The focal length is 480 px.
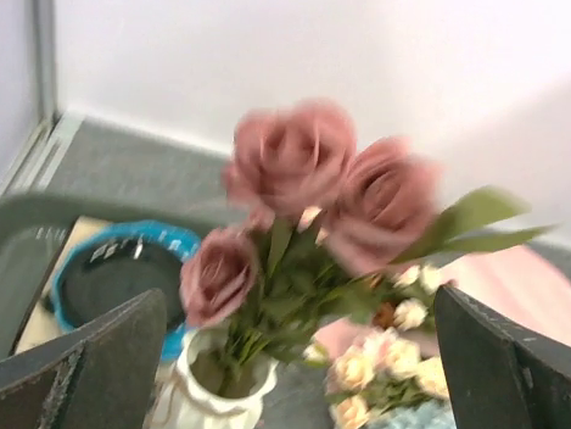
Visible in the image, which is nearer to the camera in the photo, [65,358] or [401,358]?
[65,358]

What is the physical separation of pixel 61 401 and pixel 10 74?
0.720 meters

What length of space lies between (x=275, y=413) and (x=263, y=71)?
1.696 feet

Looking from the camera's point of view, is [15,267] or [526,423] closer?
[526,423]

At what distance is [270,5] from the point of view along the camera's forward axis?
0.709 m

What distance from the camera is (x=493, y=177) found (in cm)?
91.1

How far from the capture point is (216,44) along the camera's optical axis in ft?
2.459

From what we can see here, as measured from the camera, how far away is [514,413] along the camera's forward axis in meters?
0.089

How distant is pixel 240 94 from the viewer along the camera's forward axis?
80.6 cm

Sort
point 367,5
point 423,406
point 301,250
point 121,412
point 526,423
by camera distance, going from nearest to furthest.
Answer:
1. point 526,423
2. point 121,412
3. point 301,250
4. point 423,406
5. point 367,5

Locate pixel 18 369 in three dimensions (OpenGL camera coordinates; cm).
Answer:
(-4.8, -2.8, -8.6)

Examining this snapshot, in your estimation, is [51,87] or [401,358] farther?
[51,87]

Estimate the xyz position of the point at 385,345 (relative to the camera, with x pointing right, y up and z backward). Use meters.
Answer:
(0.127, -0.167, -0.594)

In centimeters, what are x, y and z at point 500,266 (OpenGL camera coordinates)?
(41.5, -10.0, -89.4)

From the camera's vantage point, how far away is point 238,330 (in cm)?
30.3

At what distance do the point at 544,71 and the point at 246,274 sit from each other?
0.736 m

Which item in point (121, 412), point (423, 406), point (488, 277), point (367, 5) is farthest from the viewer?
point (488, 277)

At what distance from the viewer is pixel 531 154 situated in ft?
2.860

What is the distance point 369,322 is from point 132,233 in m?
0.356

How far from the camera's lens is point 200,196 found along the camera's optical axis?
2.539ft

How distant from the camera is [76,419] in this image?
0.090 meters

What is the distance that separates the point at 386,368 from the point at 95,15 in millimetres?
646

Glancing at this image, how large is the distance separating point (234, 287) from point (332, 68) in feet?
2.012
